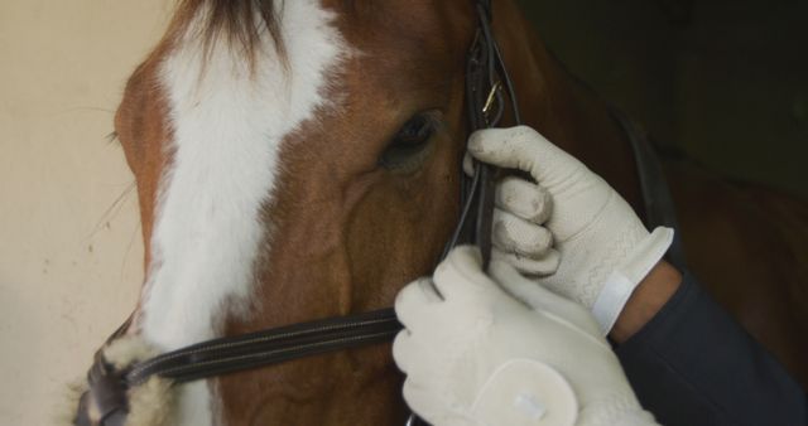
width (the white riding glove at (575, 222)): 8.4 centimetres
